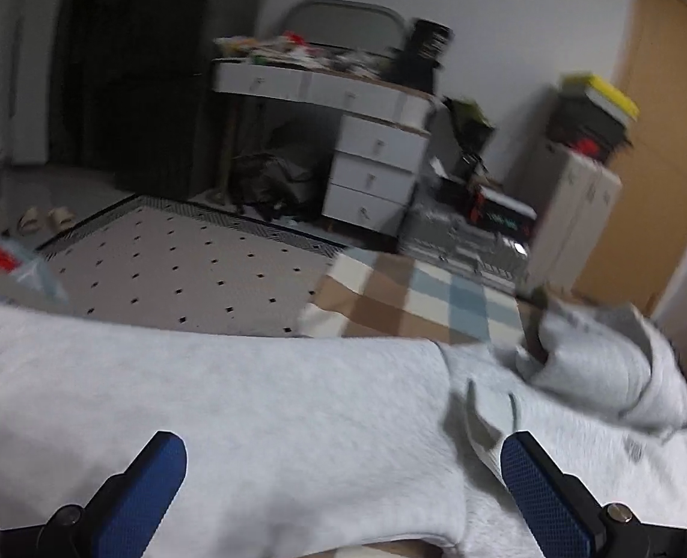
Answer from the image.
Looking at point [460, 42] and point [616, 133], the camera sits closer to point [616, 133].
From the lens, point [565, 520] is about 0.06 m away.
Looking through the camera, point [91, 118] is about 1.67 m away.
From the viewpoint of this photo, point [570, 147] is 1.32 m away.
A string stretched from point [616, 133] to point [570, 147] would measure 0.24 m.
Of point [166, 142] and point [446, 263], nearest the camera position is point [446, 263].
